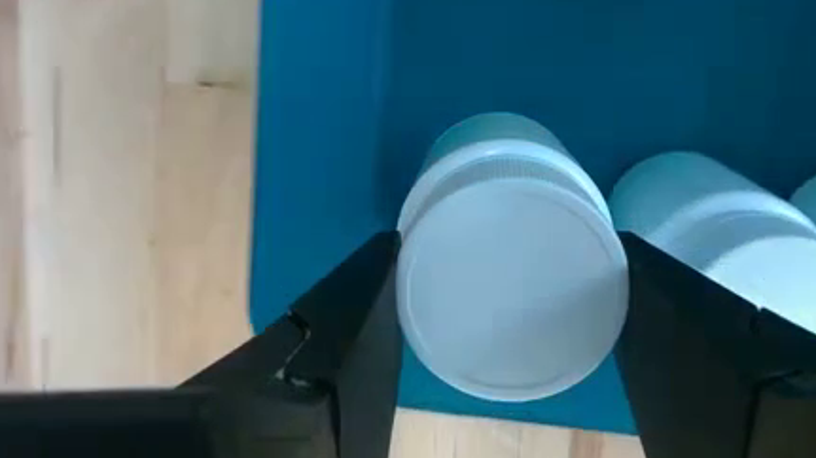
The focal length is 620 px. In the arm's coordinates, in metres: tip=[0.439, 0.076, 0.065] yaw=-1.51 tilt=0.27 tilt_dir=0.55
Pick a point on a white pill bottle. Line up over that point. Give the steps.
White pill bottle: at (508, 279)
Going straight down, the gripper lands at: (518, 267)
Gap right in the image ≈ -0.001 m
Gap up in the image ≈ 0.002 m
Image right, in the arm's axes = (cos(yaw), sin(yaw)) = (cos(-1.51), sin(-1.51)) = (0.061, -0.998)
Image up, in the arm's axes = (-sin(yaw), cos(yaw)) = (0.998, 0.061)
Move = gap right × image right + gap up × image up = -0.001 × (0.061, -0.998) + 0.002 × (0.998, 0.061) = (0.002, 0.001) m
Target = tip + move = (0.439, 0.076) + (0.002, 0.001) = (0.441, 0.077) m
Length of the move = √(0.002² + 0.001²) = 0.002 m
Lined up already (within 0.02 m)? 0.002 < 0.02, so yes
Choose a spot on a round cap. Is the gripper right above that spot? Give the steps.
Round cap: at (421, 296)
Going straight down, the gripper lands at: (518, 267)
Gap right in the image ≈ -0.014 m
Gap up in the image ≈ 0.000 m
Image right, in the arm's axes = (cos(yaw), sin(yaw)) = (cos(-1.51), sin(-1.51)) = (0.061, -0.998)
Image up, in the arm's axes = (-sin(yaw), cos(yaw)) = (0.998, 0.061)
Move = gap right × image right + gap up × image up = -0.014 × (0.061, -0.998) + 0.000 × (0.998, 0.061) = (-0.001, 0.014) m
Target = tip + move = (0.439, 0.076) + (-0.001, 0.014) = (0.438, 0.090) m
Length of the move = √((-0.001)² + 0.014²) = 0.014 m
Lined up (within 0.02 m)? 0.014 < 0.02, so yes
